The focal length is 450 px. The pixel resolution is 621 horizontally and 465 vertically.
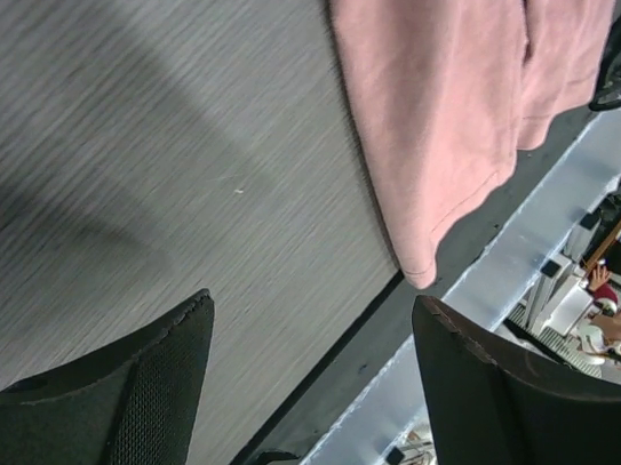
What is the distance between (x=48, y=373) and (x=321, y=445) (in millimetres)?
382

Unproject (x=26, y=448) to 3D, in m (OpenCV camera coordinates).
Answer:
(-0.034, 0.026, 0.055)

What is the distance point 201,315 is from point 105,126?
5.9cm

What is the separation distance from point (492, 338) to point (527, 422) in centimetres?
3.1

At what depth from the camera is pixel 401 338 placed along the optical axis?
0.41 m

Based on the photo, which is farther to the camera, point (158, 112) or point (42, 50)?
point (158, 112)

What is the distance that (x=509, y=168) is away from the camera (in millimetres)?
298

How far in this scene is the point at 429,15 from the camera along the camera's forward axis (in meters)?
0.15

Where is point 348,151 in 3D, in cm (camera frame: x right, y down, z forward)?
(1.6, -3.4, 19.2)

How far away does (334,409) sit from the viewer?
38.5 centimetres

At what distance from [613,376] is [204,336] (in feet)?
3.62

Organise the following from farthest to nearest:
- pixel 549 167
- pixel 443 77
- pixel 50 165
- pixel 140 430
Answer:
1. pixel 549 167
2. pixel 443 77
3. pixel 50 165
4. pixel 140 430

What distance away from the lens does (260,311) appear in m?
0.22

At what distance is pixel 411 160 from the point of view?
0.630ft

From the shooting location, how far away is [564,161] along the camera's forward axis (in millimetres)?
457

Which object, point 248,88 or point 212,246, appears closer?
point 248,88

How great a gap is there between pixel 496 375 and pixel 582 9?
0.23m

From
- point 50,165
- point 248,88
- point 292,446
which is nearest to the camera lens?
point 50,165

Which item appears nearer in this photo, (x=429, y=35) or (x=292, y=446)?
(x=429, y=35)

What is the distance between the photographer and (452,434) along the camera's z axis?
105mm

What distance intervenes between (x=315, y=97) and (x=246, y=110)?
29 millimetres

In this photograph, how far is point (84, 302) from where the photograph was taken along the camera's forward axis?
0.14 meters

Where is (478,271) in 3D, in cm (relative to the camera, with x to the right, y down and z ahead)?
(17.4, 4.0, 45.8)
